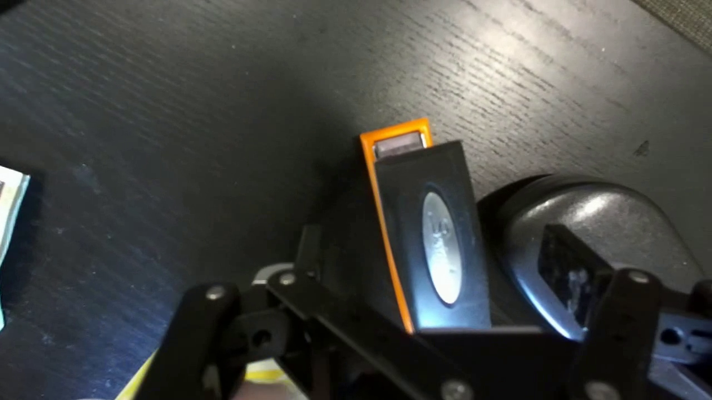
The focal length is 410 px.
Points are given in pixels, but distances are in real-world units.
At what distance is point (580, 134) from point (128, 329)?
11.05 inches

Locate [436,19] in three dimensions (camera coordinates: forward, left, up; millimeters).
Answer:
(210, -40, 93)

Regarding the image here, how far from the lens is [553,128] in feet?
0.725

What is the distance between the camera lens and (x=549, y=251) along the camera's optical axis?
156mm

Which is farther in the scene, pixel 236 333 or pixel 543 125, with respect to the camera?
pixel 543 125

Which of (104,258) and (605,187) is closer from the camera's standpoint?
(605,187)

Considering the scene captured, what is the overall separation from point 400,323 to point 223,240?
0.113 meters

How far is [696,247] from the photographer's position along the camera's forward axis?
0.235 metres

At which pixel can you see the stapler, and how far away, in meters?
(428, 233), 0.157 meters

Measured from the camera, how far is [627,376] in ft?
0.237

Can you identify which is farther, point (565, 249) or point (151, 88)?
point (151, 88)

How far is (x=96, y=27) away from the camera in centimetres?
20.8

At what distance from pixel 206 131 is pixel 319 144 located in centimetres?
6.1

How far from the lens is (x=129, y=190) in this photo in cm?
22.4

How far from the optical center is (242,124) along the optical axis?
0.716 feet

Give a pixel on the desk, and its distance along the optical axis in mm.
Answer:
(222, 139), 220 mm

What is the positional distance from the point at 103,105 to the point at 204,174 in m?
0.062

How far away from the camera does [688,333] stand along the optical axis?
0.366ft

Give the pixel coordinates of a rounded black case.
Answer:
(612, 216)

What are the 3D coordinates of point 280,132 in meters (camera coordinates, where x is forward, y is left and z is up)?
(0.219, 0.042, 0.037)
